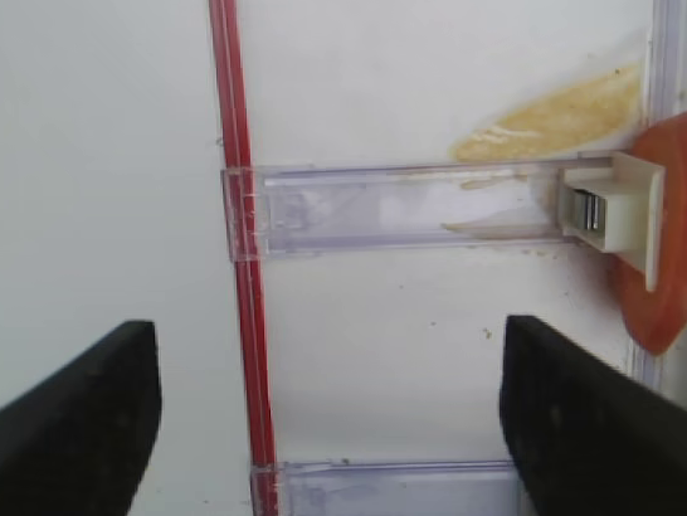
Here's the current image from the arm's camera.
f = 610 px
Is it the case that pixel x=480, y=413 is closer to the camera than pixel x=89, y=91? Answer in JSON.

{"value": false}

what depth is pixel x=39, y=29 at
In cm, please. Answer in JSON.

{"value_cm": 23.2}

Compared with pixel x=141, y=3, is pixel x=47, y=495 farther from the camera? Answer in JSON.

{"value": false}

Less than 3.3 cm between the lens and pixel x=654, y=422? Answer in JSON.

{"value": false}

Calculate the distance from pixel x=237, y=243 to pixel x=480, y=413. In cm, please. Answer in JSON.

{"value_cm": 13.0}

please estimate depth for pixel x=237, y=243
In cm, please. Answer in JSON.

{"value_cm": 25.7}

